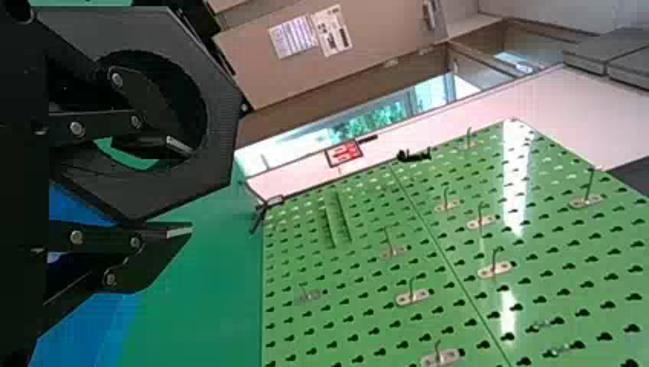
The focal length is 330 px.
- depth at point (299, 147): 12.8ft.
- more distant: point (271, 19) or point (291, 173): Point (271, 19).
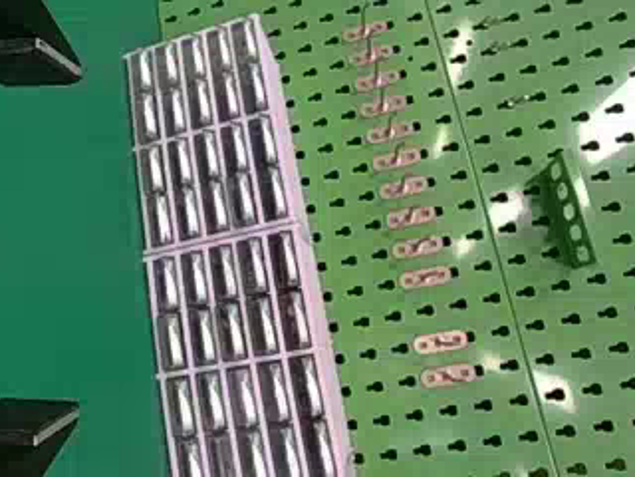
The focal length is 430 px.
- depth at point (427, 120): 2.4ft.
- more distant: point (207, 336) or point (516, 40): Point (516, 40).
